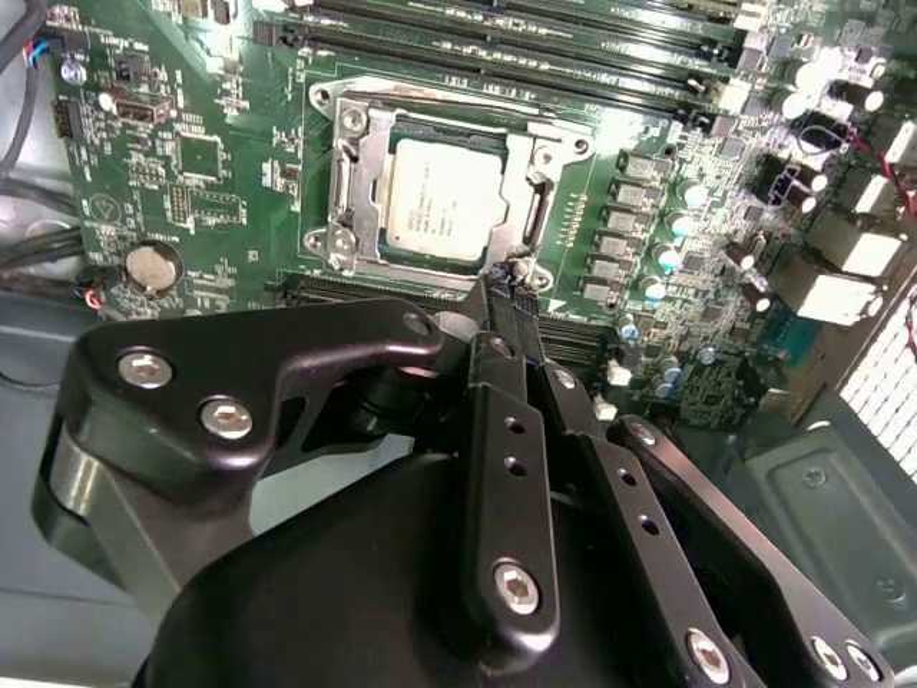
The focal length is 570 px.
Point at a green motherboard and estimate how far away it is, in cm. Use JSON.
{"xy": [275, 151], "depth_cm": 21.1}
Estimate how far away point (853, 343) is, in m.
0.213
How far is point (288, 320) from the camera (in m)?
0.094
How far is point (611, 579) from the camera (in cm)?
8.1
